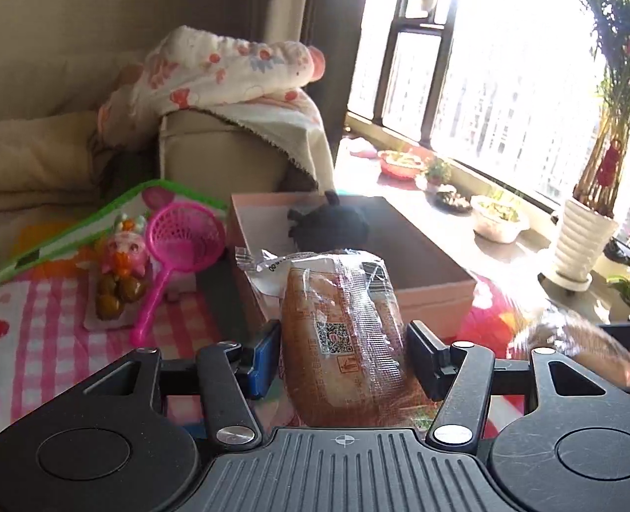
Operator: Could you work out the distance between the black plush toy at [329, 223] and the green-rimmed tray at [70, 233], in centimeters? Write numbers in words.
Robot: Thirty-three centimetres
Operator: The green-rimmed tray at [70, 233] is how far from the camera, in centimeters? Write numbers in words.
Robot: Thirty-nine centimetres
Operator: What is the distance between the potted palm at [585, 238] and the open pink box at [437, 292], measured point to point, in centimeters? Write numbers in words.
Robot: One hundred forty-nine centimetres
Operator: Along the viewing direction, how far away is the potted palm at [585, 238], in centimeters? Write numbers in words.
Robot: One hundred thirty-two centimetres
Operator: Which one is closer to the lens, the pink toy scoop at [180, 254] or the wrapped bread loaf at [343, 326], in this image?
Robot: The wrapped bread loaf
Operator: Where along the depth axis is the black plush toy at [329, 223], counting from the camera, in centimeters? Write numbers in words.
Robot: Thirty-nine centimetres
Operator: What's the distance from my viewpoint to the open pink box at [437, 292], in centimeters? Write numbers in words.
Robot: Thirty centimetres
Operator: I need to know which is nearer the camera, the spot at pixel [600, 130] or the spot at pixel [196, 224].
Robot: The spot at pixel [196, 224]
